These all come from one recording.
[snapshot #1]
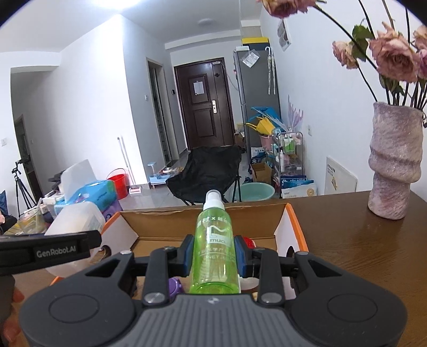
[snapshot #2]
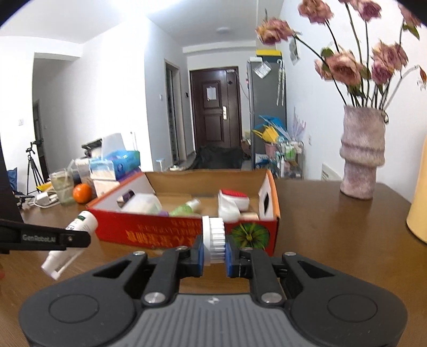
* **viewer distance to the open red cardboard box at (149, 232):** 29cm
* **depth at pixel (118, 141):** 54cm
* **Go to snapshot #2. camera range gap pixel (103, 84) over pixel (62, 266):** 228cm
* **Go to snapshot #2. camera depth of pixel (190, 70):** 411cm
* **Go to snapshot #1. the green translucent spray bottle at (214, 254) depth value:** 12cm
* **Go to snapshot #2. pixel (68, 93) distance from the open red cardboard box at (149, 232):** 389cm
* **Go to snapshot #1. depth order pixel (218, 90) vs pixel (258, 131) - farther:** Pixel (218, 90)
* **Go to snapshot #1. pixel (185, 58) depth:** 375cm
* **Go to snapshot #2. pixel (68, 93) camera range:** 255cm
